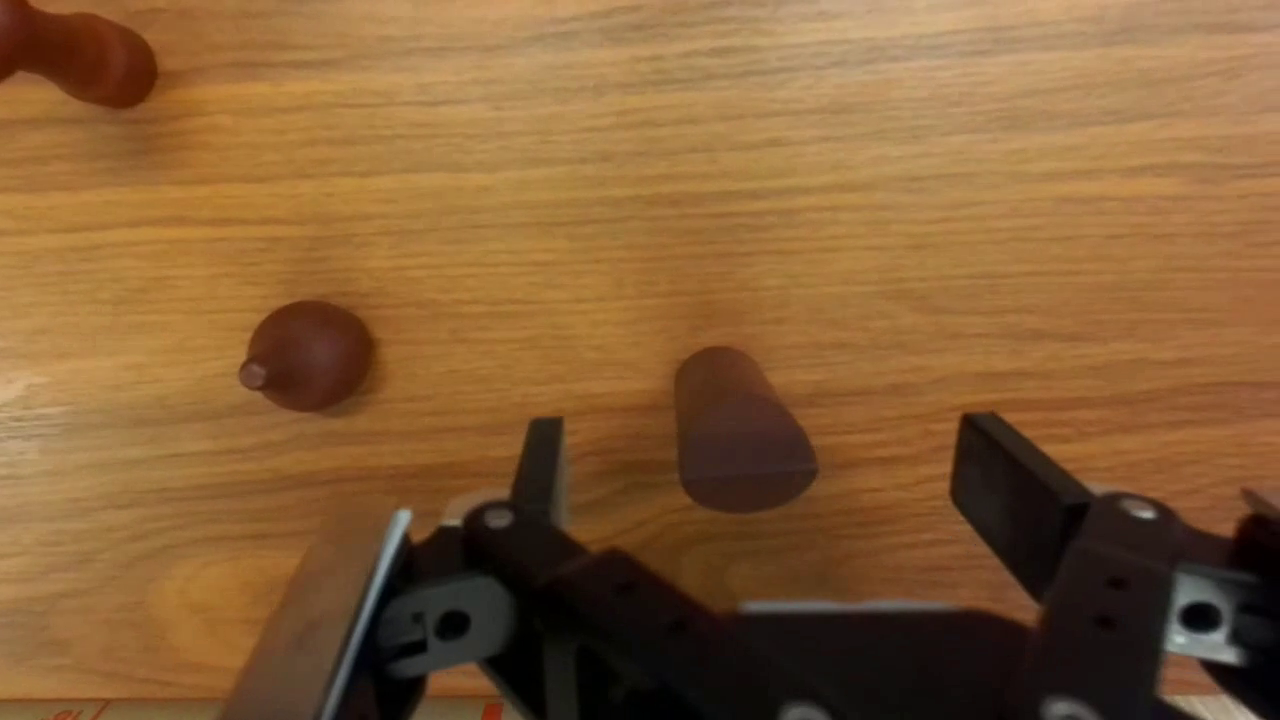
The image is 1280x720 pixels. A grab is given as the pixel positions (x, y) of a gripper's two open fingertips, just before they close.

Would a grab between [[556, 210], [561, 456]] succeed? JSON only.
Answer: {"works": false, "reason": "misses"}

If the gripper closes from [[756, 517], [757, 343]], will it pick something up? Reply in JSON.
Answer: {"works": true}

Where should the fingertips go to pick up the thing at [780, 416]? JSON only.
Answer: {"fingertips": [[638, 454], [836, 400]]}

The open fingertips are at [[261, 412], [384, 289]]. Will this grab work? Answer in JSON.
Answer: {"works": true}

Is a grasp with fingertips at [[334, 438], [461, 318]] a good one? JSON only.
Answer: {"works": false, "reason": "slips"}

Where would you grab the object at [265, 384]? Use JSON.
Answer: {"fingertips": [[245, 247], [383, 454]]}

